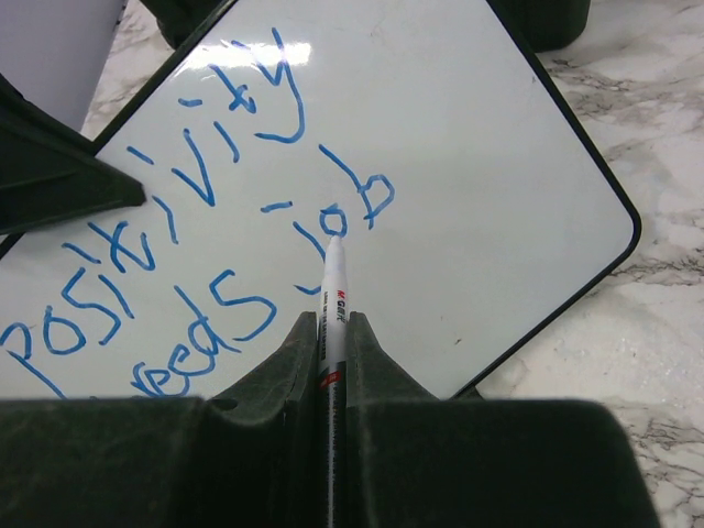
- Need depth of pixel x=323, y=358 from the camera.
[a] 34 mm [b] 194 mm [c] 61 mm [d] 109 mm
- [d]
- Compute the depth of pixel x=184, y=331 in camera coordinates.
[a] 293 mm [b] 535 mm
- [a]
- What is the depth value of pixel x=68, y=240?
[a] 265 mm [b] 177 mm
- [a]
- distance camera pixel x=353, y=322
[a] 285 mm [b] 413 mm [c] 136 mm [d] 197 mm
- [c]
